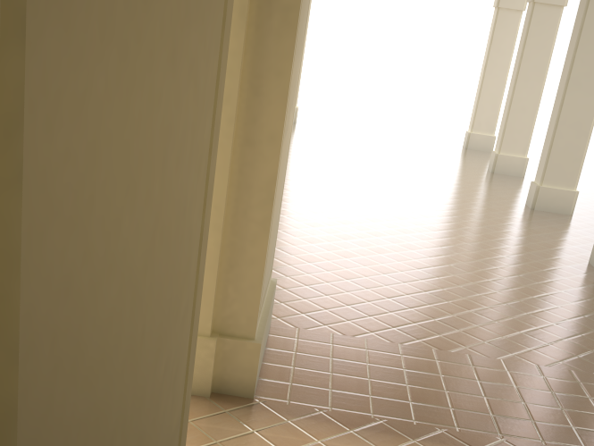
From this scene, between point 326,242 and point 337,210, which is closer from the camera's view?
point 326,242

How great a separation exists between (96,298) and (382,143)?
63.9ft

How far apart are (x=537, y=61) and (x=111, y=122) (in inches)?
691

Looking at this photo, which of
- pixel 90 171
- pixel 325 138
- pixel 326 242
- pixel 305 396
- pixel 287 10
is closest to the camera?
pixel 90 171

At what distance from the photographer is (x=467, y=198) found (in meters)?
14.2

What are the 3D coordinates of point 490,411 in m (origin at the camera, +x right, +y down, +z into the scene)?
(1.44, 1.40, 5.74)

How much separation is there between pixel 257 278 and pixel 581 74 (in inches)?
400

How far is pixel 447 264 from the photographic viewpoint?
31.7 feet

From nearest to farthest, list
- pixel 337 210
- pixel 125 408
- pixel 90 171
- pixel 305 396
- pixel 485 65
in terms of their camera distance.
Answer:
pixel 90 171, pixel 125 408, pixel 305 396, pixel 337 210, pixel 485 65

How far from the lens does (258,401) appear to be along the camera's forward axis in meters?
5.34

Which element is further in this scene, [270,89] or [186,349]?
[270,89]

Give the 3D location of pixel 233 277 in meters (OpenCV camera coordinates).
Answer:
(-0.43, 0.37, 5.23)

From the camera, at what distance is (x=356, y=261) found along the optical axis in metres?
9.20

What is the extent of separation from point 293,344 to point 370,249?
3548 mm

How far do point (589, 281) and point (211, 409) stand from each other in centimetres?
635

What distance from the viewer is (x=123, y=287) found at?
108 centimetres

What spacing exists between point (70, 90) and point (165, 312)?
772 millimetres

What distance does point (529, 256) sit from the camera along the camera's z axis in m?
10.7

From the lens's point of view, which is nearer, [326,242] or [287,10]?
[287,10]

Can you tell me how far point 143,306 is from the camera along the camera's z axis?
124 cm

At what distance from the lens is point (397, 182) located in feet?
48.6

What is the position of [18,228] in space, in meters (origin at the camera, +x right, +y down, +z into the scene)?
(-0.24, 0.00, 0.67)

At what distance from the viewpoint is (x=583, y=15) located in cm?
1344
